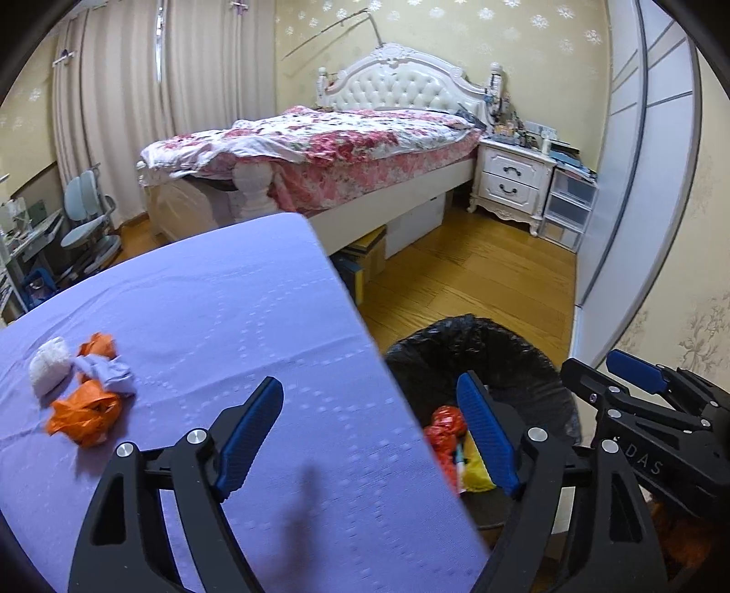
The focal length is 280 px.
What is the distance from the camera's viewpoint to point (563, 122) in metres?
1.31

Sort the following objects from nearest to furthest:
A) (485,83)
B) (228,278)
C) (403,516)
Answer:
1. (403,516)
2. (228,278)
3. (485,83)

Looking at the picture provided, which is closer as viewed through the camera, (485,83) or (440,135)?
(440,135)

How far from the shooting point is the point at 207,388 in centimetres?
15.8

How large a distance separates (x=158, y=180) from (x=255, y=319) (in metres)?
1.48

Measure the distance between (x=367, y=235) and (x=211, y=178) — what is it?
2.061ft

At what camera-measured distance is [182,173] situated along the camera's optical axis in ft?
2.39

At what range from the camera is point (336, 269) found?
3.500ft

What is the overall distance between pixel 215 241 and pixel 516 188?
1.82 metres

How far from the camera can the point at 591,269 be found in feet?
3.36

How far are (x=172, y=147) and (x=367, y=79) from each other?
1.82 metres

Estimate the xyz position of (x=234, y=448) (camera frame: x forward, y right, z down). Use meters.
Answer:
(0.069, -0.039, 0.042)

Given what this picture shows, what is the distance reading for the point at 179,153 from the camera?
2.519 ft

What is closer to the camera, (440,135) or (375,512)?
(375,512)

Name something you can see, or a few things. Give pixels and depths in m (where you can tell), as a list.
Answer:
- white wad (48, 365)
- white nightstand (511, 178): 1.504 m
- wardrobe door (639, 183)
- purple-covered table (219, 301): 0.223 m
- purple scrap (110, 372)
- bed (329, 151): 0.677 m

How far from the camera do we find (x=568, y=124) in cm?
129.4

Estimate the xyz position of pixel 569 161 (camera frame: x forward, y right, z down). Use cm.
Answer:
(127.5, 131.4, -94.4)

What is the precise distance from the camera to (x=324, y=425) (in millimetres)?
143
